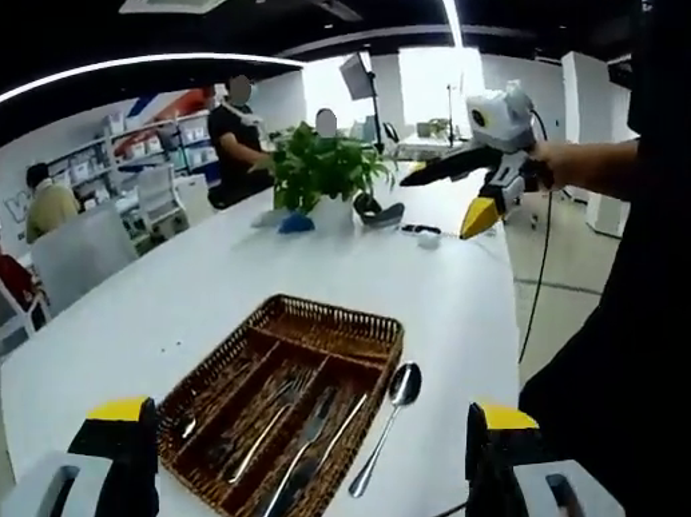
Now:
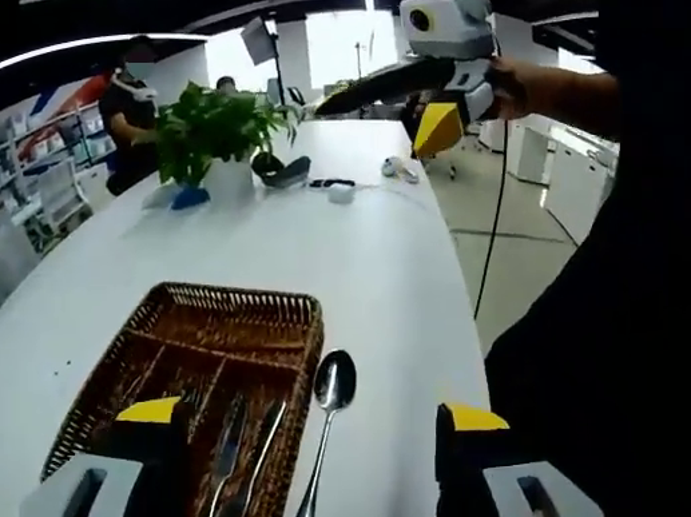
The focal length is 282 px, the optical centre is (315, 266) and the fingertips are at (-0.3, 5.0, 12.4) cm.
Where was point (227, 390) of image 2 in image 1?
[323, 380]
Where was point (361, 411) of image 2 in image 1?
[421, 409]
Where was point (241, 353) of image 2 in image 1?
[340, 354]
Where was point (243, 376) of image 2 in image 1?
[337, 372]
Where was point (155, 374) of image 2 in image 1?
[267, 361]
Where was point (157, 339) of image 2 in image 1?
[273, 336]
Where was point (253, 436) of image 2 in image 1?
[337, 415]
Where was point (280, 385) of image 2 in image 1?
[365, 381]
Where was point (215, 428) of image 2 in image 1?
[309, 406]
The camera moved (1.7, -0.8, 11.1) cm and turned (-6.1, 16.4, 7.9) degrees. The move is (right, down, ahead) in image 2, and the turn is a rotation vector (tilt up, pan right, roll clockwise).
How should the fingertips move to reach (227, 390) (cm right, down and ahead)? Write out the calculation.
In image 1: (323, 380)
Lens distortion: too large to triangulate
Depth: about 26.6 cm
Right of the camera: about -9.2 cm
Down from the camera: about 13.0 cm
Offset = (right, down, depth) - fingertips = (-9.2, 13.0, 26.6) - (-0.3, 5.0, 12.4) = (-8.9, 8.0, 14.2) cm
Would closing now pinch that exact spot? no
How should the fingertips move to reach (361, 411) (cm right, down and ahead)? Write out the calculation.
In image 1: (421, 409)
Lens distortion: too large to triangulate
Depth: about 25.7 cm
Right of the camera: about 4.7 cm
Down from the camera: about 14.7 cm
Offset = (right, down, depth) - fingertips = (4.7, 14.7, 25.7) - (-0.3, 5.0, 12.4) = (5.0, 9.7, 13.3) cm
Would closing now pinch that exact spot? no
